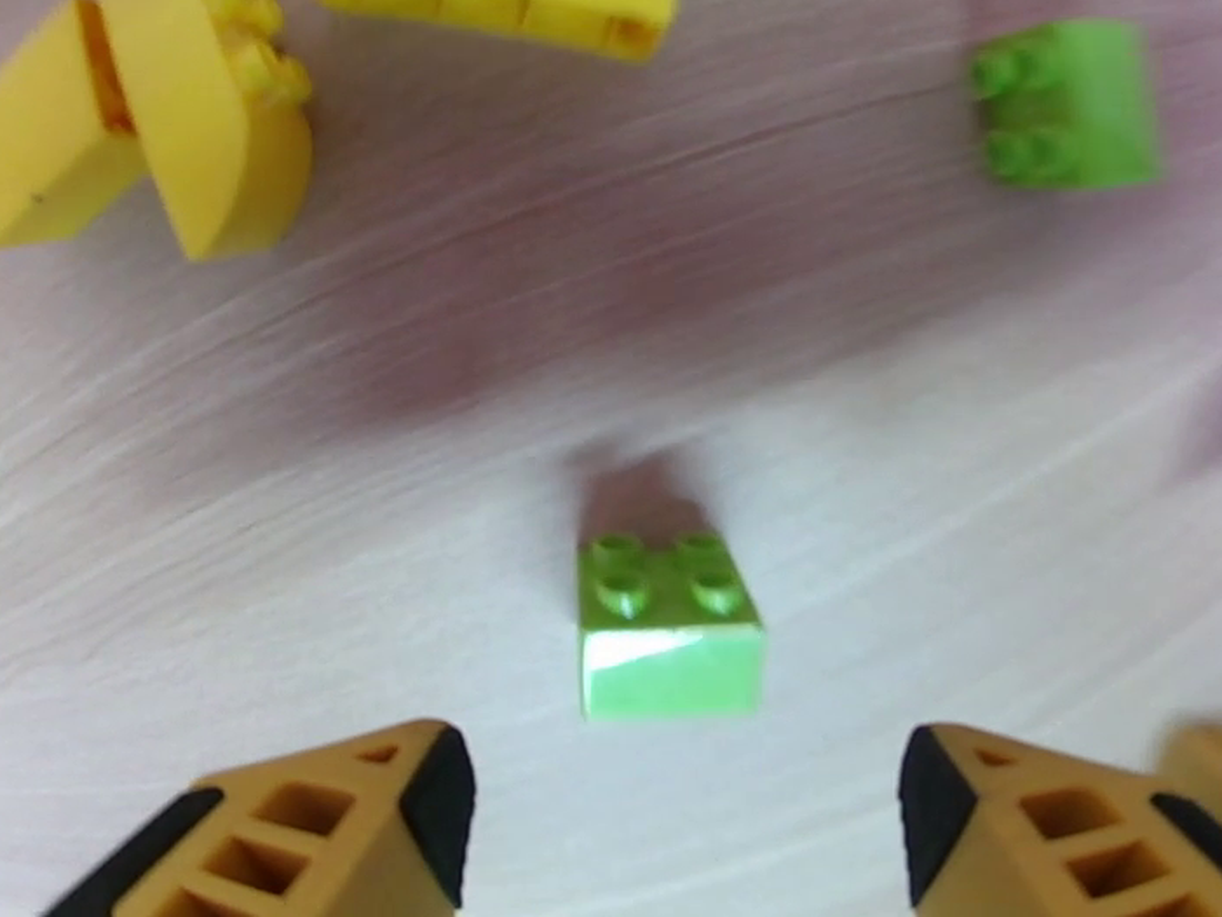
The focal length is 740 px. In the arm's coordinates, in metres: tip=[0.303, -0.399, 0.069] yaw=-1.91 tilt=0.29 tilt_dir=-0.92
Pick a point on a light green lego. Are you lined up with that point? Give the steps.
Light green lego: pixel (666, 624)
Where the gripper would land: (665, 654)
Gap right in the image ≈ 0.001 m
Gap up in the image ≈ 0.004 m
Image right, in the arm's axes = (cos(yaw), sin(yaw)) = (cos(-1.91), sin(-1.91)) = (-0.333, -0.943)
Image up, in the arm's axes = (-sin(yaw), cos(yaw)) = (0.943, -0.333)
Move = gap right * image right + gap up * image up = 0.001 * (-0.333, -0.943) + 0.004 * (0.943, -0.333) = (0.003, -0.002) m
New position = tip + move = (0.303, -0.399) + (0.003, -0.002) = (0.306, -0.401) m
Length of the move = sqrt(0.003^2 + (-0.002)^2) = 0.004 m
Lined up (within 0.02 m)? 0.004 < 0.02, so yes
